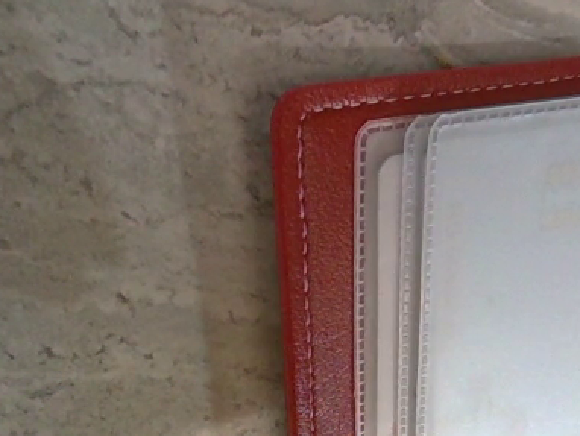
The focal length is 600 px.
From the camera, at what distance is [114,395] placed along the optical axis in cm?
9.5

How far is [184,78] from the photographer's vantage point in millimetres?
84

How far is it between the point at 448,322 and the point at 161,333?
0.159 ft

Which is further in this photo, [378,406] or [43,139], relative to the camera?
[378,406]

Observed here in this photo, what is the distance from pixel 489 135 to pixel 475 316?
0.031m

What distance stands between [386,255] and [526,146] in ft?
0.094

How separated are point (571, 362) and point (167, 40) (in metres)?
0.094

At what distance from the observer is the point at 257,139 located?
0.296ft

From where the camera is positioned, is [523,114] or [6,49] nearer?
[6,49]

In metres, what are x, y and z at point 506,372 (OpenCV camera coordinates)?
(0.040, 0.029, 0.109)

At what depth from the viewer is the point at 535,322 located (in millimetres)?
108

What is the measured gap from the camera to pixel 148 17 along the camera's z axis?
8.1 cm

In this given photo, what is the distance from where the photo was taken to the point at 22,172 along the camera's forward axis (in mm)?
81

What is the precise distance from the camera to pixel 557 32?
3.99 inches

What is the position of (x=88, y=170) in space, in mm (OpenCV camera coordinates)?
(-28, -7, 84)

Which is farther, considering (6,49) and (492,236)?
(492,236)

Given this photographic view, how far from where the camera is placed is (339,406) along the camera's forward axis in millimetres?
102

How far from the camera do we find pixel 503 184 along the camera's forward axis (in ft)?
0.322

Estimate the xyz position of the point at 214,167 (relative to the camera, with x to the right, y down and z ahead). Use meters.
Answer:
(-0.011, -0.007, 0.089)
